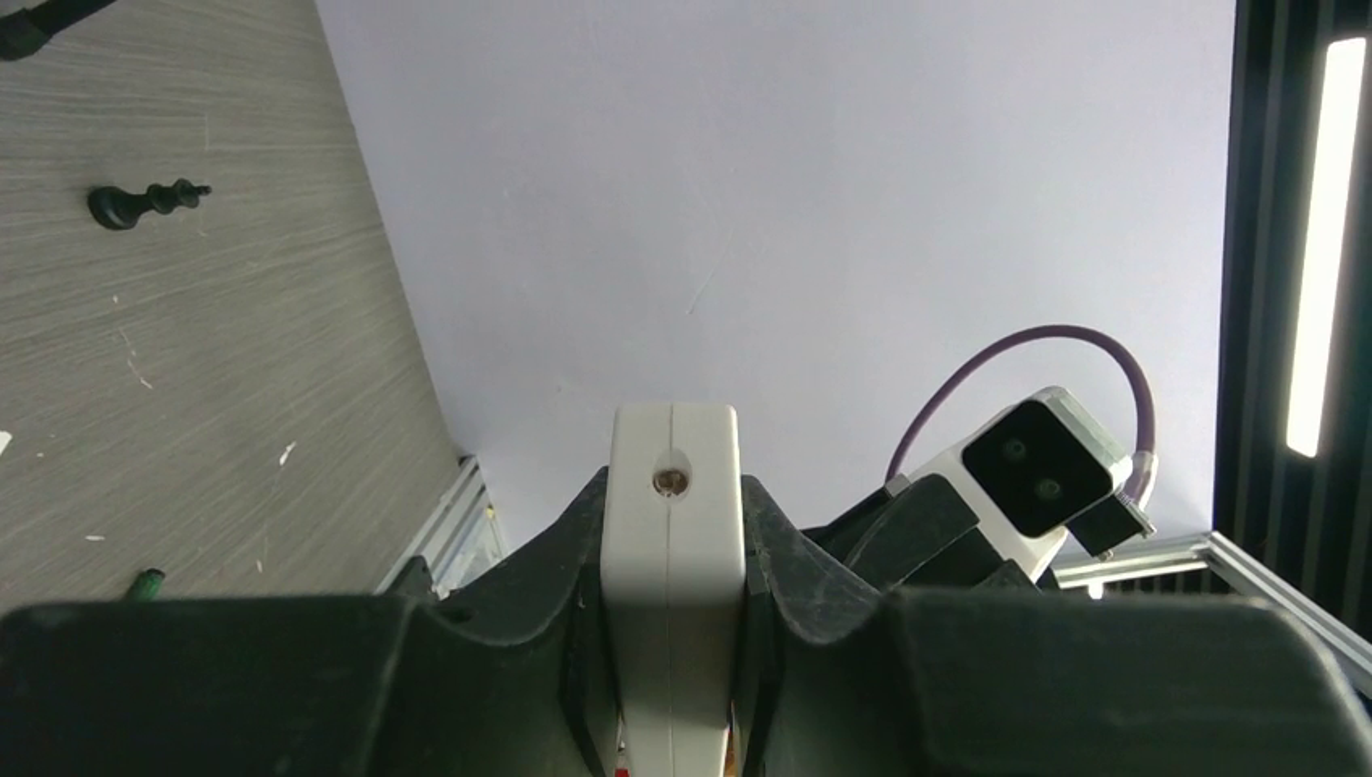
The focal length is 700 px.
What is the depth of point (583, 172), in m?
0.768
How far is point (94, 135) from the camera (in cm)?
40.9
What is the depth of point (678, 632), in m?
0.094
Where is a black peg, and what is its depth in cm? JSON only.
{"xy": [117, 206], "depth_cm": 40.3}
